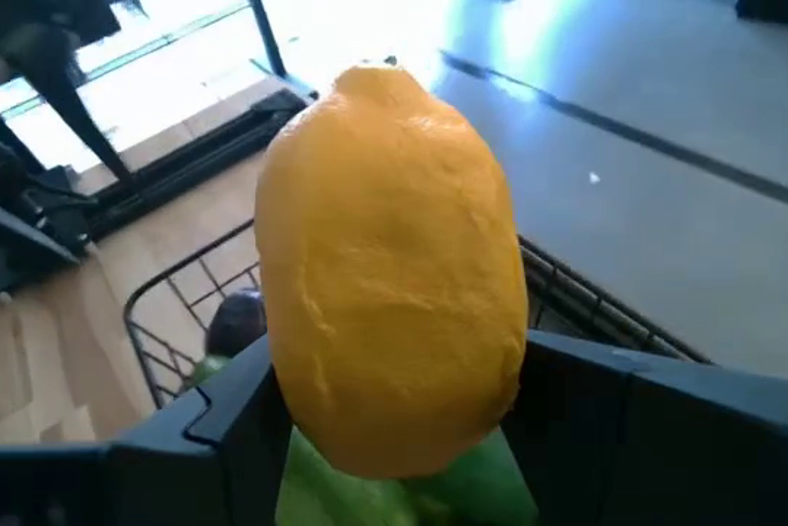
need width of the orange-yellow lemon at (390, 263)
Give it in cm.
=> Best guess: 4.5 cm.
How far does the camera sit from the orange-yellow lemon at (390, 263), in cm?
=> Its depth is about 7.7 cm.
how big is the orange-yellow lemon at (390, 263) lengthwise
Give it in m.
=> It's about 0.075 m long.
